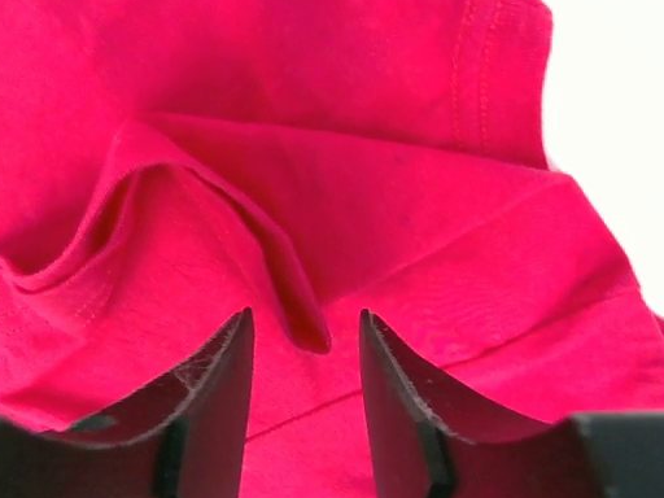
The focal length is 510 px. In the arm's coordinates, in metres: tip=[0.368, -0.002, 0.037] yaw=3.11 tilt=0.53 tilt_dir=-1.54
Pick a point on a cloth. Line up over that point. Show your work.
Cloth: at (160, 138)
Going straight down, the gripper lands at: (307, 295)
Gap right in the image ≈ -0.044 m
Gap up in the image ≈ 0.053 m
Image right, in the arm's axes = (cos(yaw), sin(yaw)) = (cos(3.11), sin(3.11)) = (-1.000, 0.032)
Image up, in the arm's axes = (-sin(yaw), cos(yaw)) = (-0.032, -1.000)
Move = gap right × image right + gap up × image up = -0.044 × (-1.000, 0.032) + 0.053 × (-0.032, -1.000) = (0.042, -0.054) m
Goal = tip + move = (0.368, -0.002) + (0.042, -0.054) = (0.410, -0.056) m
Distance to move = √(0.042² + (-0.054)²) = 0.068 m
Lined up before the move (within 0.02 m)? 0.068 ≥ 0.02, so no
